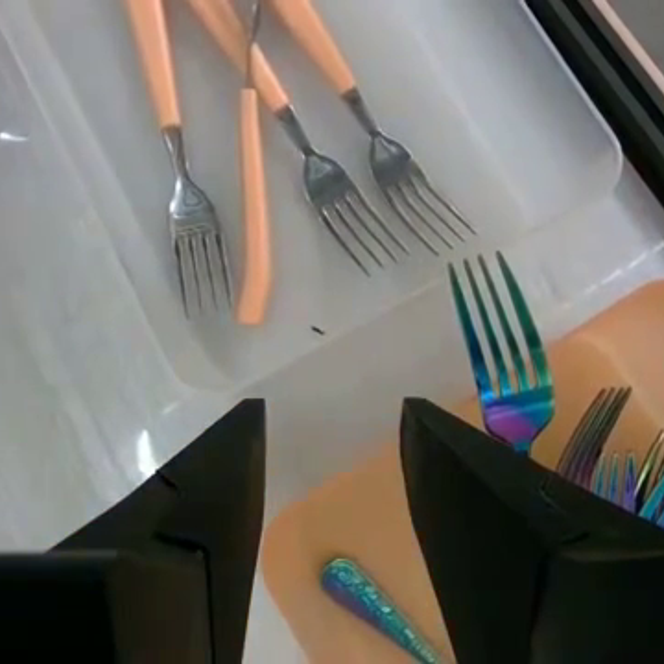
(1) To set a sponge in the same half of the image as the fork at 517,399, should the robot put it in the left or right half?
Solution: right
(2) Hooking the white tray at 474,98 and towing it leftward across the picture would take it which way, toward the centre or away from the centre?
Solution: toward the centre
